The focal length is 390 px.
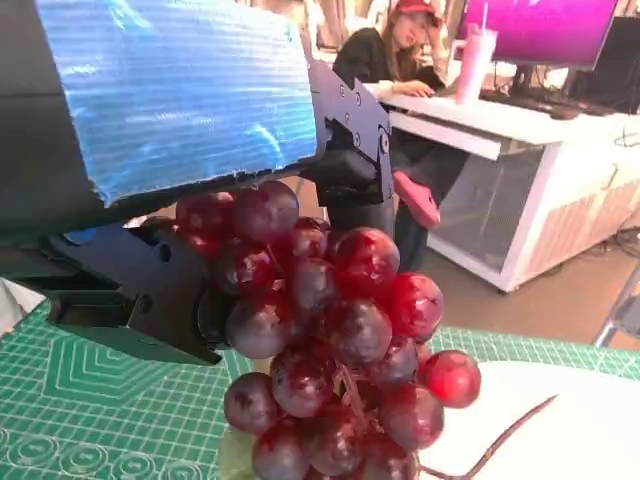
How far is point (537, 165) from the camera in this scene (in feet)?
5.11

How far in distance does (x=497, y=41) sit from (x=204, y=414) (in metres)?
1.92

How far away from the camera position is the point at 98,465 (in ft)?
0.80

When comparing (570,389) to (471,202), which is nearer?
(570,389)

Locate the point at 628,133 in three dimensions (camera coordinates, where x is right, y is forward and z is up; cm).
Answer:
(134.4, 168.4, 47.3)

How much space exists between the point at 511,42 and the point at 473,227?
814mm

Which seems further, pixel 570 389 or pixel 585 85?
pixel 585 85

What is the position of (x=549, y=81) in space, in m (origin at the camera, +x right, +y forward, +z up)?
(1.051, 1.768, 0.734)

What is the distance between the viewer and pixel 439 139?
60.29 inches

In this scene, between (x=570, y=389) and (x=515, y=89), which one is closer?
(x=570, y=389)

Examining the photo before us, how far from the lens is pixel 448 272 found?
1984mm

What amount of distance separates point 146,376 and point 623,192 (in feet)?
8.17

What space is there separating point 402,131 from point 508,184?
510mm

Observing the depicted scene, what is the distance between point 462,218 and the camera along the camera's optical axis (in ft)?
6.26

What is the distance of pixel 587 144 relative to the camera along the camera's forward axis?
5.010 ft

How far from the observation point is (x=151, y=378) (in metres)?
0.31

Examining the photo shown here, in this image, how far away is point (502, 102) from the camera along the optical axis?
163.8 centimetres
